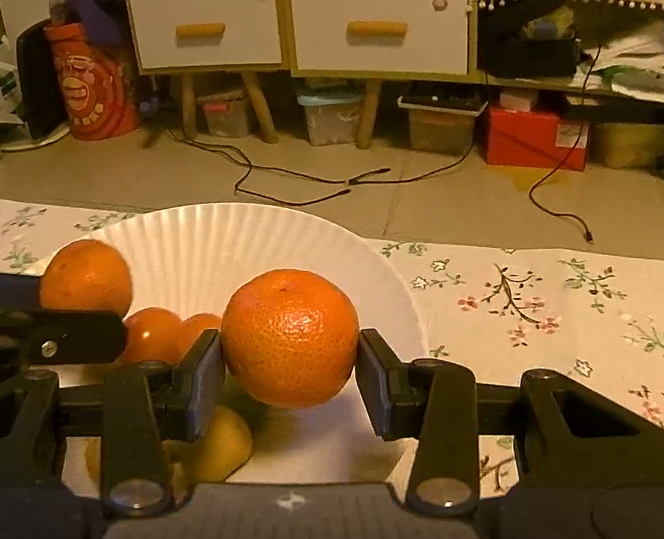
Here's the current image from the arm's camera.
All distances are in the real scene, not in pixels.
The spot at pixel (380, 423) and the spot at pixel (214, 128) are 48 inches apart.
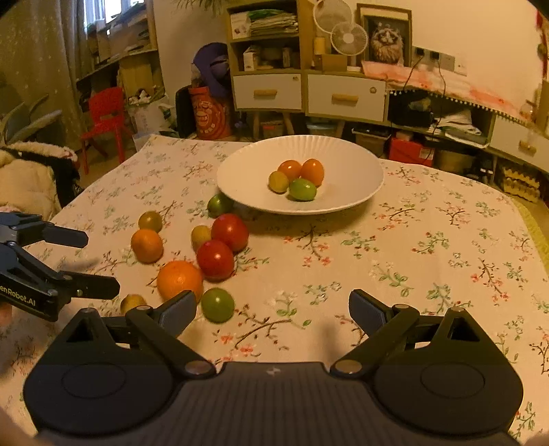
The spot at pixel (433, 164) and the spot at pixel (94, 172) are 78 inches apart.
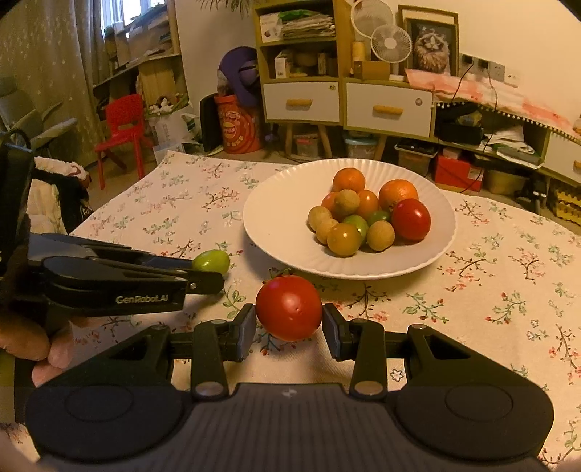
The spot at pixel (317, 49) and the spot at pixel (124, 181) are 51 inches apart.
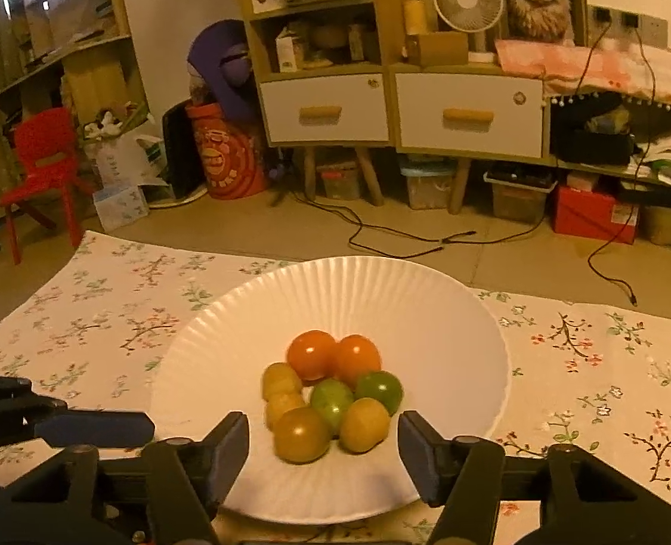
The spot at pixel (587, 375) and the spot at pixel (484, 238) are 33 inches apart.
